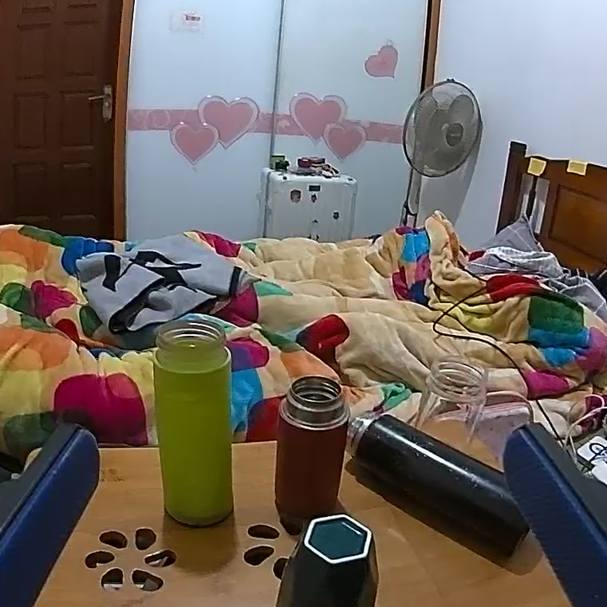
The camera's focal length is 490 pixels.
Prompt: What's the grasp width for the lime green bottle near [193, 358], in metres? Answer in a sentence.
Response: From the image, the width of the lime green bottle near [193, 358] is estimated at 0.058 metres.

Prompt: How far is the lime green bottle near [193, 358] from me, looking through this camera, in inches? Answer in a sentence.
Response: From the viewpoint of this photo, the lime green bottle near [193, 358] is 13.7 inches away.

